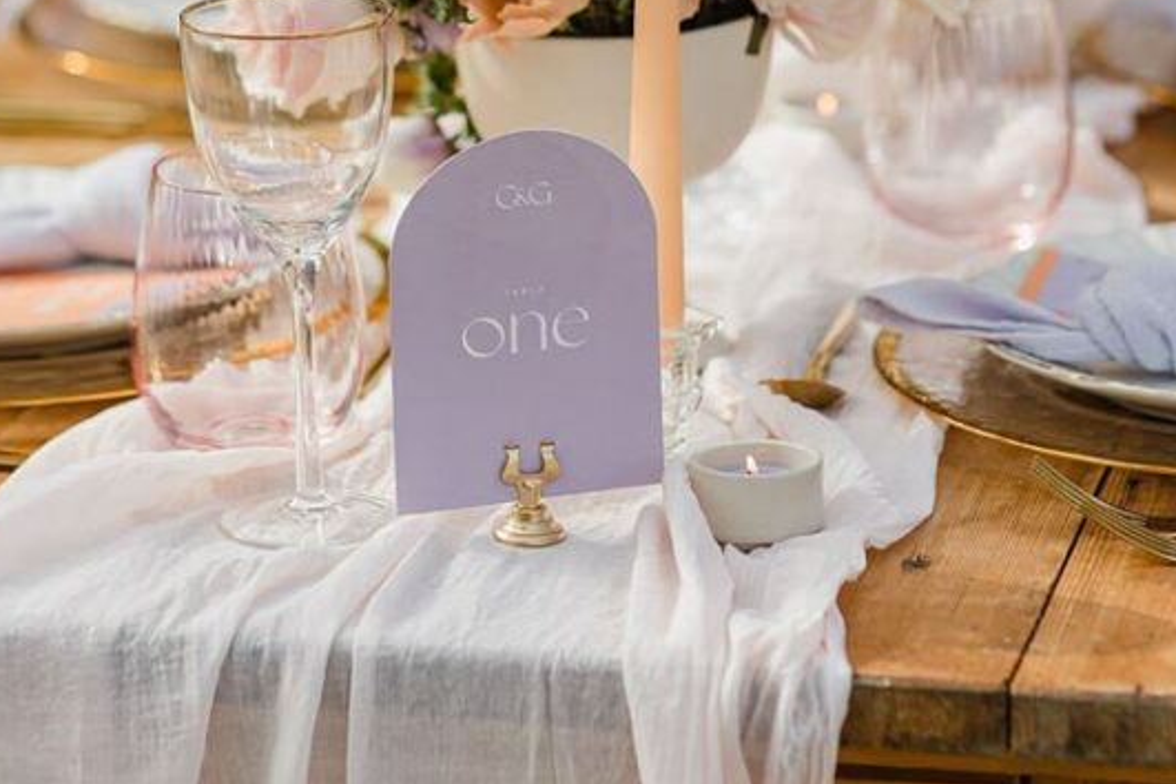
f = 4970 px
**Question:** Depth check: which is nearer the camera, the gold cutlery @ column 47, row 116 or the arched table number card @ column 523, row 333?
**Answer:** arched table number card

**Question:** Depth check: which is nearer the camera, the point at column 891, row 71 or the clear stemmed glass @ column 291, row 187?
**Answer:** clear stemmed glass @ column 291, row 187

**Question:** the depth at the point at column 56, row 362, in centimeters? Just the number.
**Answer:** 205.8

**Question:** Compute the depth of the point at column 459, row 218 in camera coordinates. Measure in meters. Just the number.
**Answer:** 1.847

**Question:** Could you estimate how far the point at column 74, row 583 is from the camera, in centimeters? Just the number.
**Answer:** 185.1

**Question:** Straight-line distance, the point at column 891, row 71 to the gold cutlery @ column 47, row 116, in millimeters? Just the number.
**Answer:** 479

